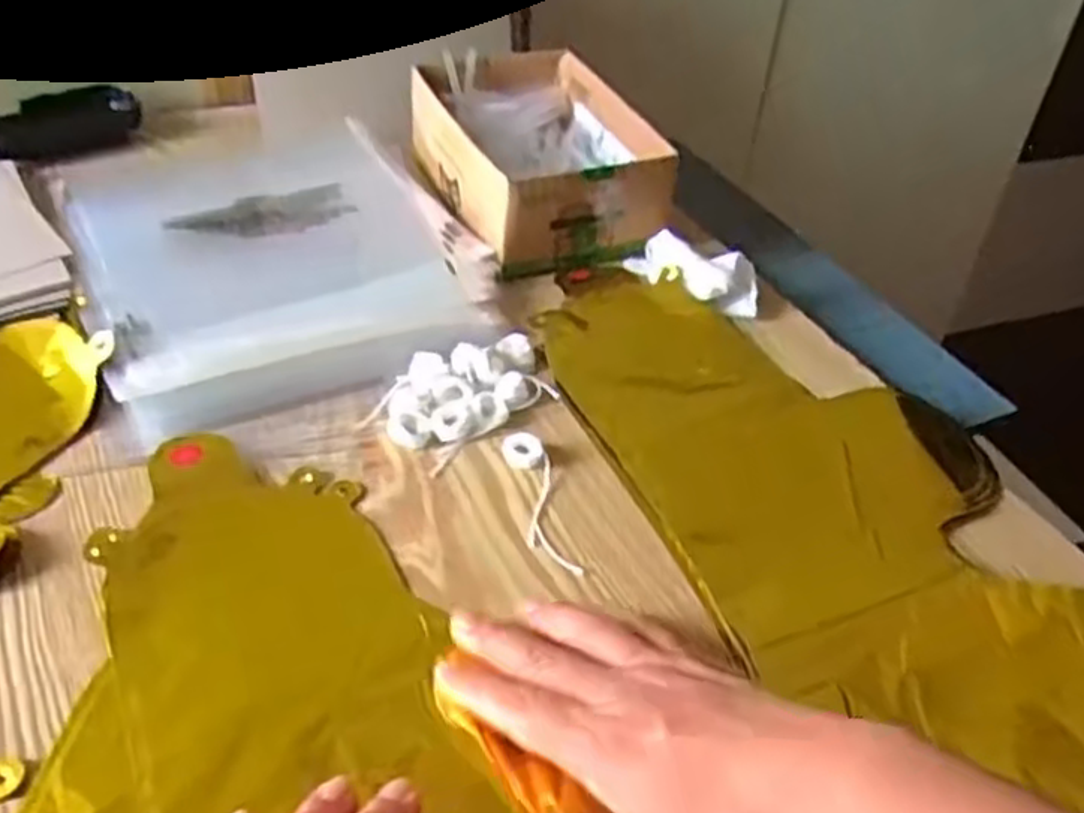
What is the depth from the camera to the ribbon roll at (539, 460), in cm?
48.5
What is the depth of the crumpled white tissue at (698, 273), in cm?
63.1
